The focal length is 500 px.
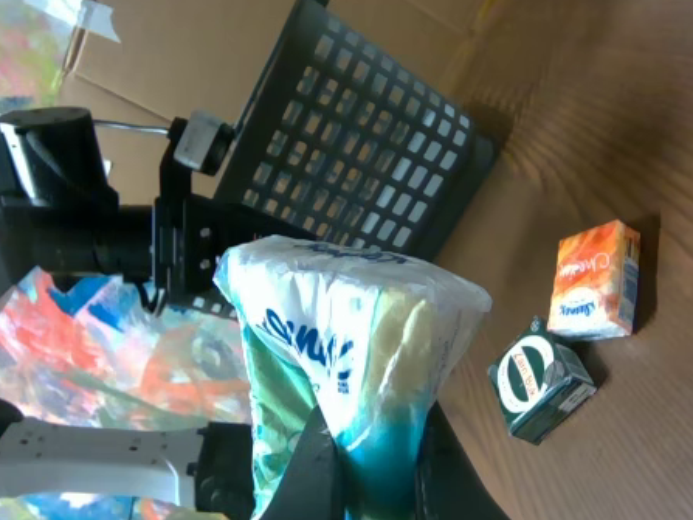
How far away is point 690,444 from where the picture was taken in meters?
0.247

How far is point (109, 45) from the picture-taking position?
834 mm

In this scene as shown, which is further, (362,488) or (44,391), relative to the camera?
(44,391)

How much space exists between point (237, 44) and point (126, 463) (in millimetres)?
669

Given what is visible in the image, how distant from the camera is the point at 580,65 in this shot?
1.608 feet

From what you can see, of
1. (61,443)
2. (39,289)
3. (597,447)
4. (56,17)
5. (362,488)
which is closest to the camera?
(362,488)

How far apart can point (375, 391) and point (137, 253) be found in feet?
1.074

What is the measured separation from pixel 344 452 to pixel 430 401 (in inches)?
0.61

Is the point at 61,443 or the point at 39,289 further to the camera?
the point at 39,289

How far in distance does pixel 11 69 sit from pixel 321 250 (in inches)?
38.33

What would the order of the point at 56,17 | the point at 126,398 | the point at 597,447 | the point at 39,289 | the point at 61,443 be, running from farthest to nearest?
the point at 126,398, the point at 39,289, the point at 56,17, the point at 61,443, the point at 597,447

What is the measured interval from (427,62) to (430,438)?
913 mm

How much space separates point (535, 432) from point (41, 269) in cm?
37.5

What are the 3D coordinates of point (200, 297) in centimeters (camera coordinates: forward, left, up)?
(35.1, 10.1, -2.6)

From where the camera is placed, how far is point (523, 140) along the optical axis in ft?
1.757

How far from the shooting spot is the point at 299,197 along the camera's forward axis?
558 mm

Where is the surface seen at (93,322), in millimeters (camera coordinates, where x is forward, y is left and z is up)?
(1075, 534, -131)

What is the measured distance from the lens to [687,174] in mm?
316

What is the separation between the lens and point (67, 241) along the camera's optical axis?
367 millimetres

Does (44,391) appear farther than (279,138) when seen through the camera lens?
Yes

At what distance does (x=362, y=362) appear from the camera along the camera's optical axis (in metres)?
0.079

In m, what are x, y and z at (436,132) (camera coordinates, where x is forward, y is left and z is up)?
(0.551, -0.099, 0.140)

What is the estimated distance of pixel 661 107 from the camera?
364 mm
